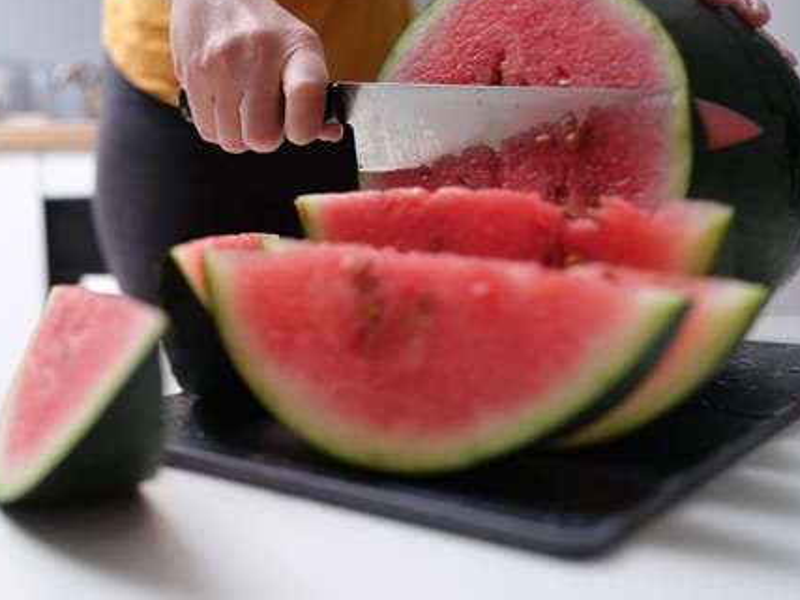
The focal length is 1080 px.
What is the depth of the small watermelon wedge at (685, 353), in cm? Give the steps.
Endpoints: (556, 446), (767, 290)
Actual span ≈ 13.1 cm
Apparent span = √((767 − 556)² + (446 − 290)²) = 262 px
Distance = focal length × actual span / apparent span = 1080 × 13.1 / 262 = 54.0 cm
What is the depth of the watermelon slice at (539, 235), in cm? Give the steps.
Endpoints: (298, 216), (721, 238)
Actual span ≈ 26.0 cm
Apparent span = √((721 − 298)² + (238 − 216)²) = 424 px
Distance = focal length × actual span / apparent span = 1080 × 26.0 / 424 = 66.2 cm
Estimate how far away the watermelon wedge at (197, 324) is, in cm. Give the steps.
Endpoints: (239, 233), (217, 404)
Actual span ≈ 10.9 cm
Apparent span = √((239 − 217)² + (404 − 233)²) = 172 px
Distance = focal length × actual span / apparent span = 1080 × 10.9 / 172 = 68.4 cm
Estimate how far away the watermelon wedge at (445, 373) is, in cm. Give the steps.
Endpoints: (203, 258), (685, 310)
Actual span ≈ 24.8 cm
Apparent span = √((685 − 203)² + (310 − 258)²) = 485 px
Distance = focal length × actual span / apparent span = 1080 × 24.8 / 485 = 55.2 cm
